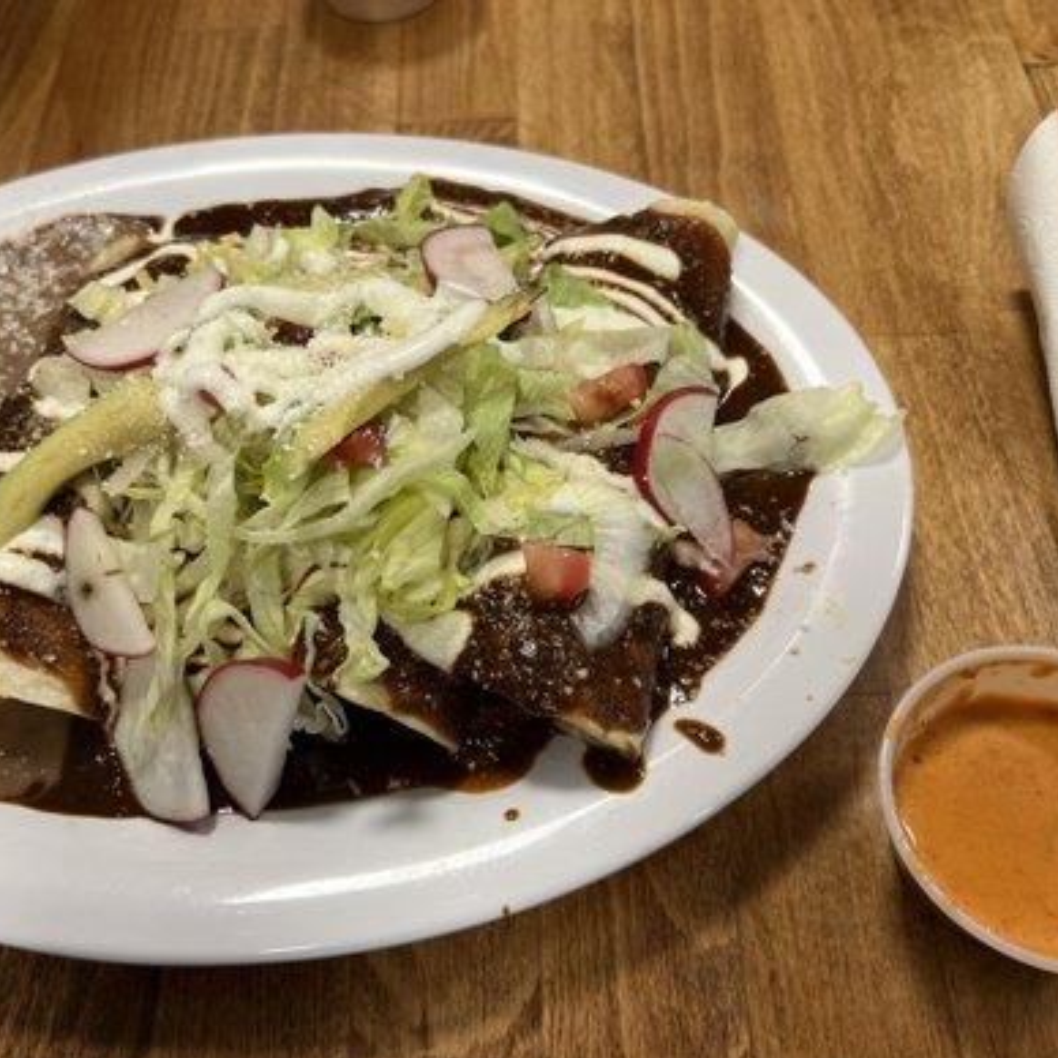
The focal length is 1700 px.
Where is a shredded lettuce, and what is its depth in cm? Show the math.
Location: (434, 481)
Opposite edges: (99, 505), (860, 391)
Size in the image = √((860 - 99)² + (505 - 391)²) = 769 px
Actual size ≈ 19.3 cm
Distance from the camera = focal length × actual size / size in the image = 1700 × 19.3 / 769 = 42.7 cm
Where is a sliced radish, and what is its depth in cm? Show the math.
Location: (683, 470)
Opposite edges: (663, 399), (715, 563)
Size in the image = √((715 - 663)² + (563 - 399)²) = 172 px
Actual size ≈ 4.4 cm
Distance from the camera = focal length × actual size / size in the image = 1700 × 4.4 / 172 = 43.5 cm
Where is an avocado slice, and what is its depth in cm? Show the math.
Location: (385, 394)
Opposite edges: (279, 464), (533, 295)
Size in the image = √((533 - 279)² + (464 - 295)²) = 305 px
Actual size ≈ 7.5 cm
Distance from the camera = focal length × actual size / size in the image = 1700 × 7.5 / 305 = 41.8 cm
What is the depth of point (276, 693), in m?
0.405
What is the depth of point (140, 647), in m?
0.418
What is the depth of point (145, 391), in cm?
43.5
